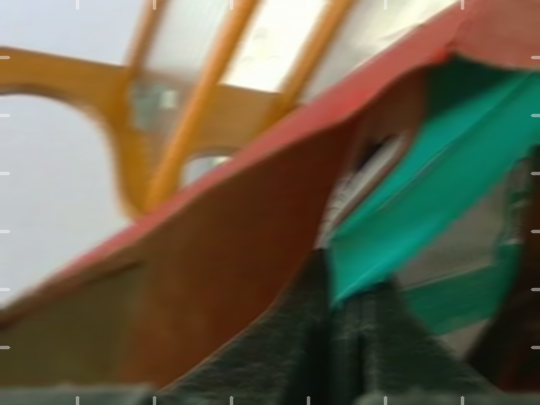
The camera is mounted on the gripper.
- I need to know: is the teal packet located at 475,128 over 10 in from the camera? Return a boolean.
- False
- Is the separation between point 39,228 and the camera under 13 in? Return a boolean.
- False
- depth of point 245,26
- Around 15.1 in
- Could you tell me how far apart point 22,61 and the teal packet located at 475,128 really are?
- Around 17.7 in
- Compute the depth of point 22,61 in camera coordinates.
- Around 20.3 in
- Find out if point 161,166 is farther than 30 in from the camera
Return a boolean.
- False
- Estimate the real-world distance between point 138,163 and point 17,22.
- Around 13.7 in
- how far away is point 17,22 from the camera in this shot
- Around 30.4 in
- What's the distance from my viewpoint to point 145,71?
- Around 21.1 in
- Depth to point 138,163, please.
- Around 20.1 in
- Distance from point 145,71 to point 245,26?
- Around 6.7 in
